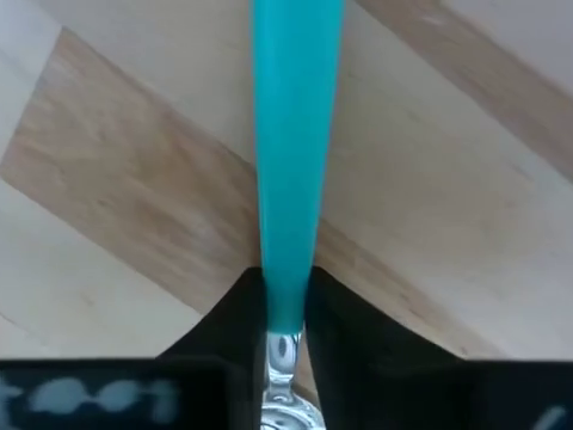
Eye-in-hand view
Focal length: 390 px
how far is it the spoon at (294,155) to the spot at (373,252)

4.1 cm

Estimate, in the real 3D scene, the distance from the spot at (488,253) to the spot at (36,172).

12.6 cm

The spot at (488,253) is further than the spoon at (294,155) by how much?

2.5 cm

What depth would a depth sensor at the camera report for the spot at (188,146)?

9.9 cm

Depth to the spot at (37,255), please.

11.0 cm

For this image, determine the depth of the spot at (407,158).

10.1 cm

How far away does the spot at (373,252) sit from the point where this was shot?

10.9 cm

